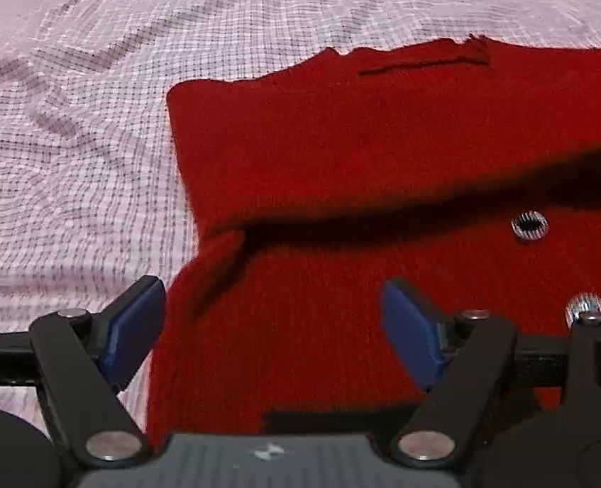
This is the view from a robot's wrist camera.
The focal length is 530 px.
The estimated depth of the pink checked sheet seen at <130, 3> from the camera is 56 cm.
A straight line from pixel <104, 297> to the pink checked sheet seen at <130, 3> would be 42 cm long.
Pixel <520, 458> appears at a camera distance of 6 cm.
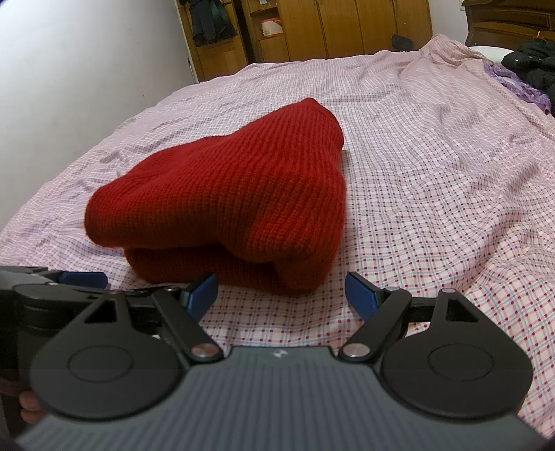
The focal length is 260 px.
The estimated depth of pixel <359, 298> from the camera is 11 cm.
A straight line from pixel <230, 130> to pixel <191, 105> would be 48 cm long.
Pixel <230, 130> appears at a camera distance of 50 cm.
